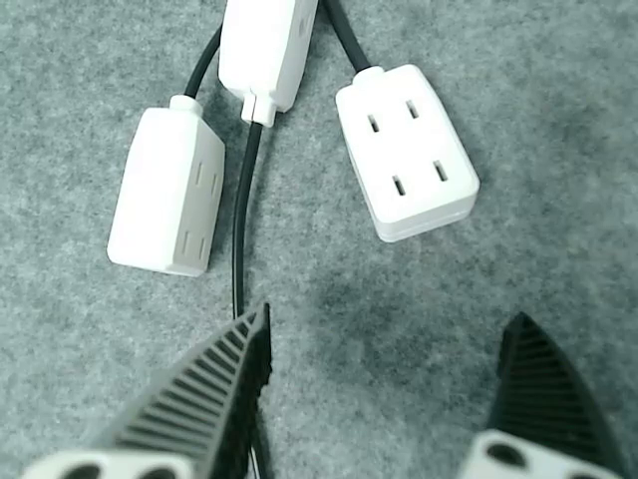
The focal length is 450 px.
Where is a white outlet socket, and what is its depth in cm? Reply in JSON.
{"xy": [408, 150], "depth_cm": 12.8}
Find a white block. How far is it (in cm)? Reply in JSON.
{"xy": [264, 45], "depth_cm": 13.3}
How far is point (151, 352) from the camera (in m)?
0.156
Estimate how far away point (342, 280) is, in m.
0.150
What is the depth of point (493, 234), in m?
0.145
